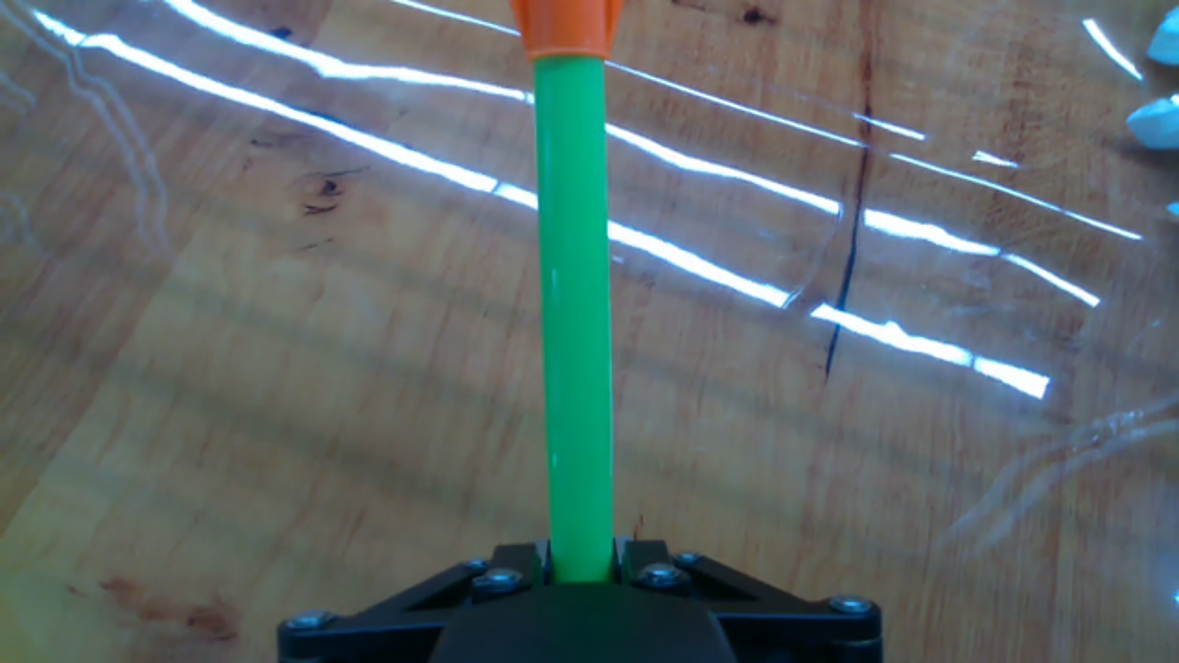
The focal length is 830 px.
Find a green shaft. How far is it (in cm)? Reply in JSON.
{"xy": [571, 80], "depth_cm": 13.8}
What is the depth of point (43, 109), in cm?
37.1
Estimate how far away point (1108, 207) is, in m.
0.398
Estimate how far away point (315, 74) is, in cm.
39.2
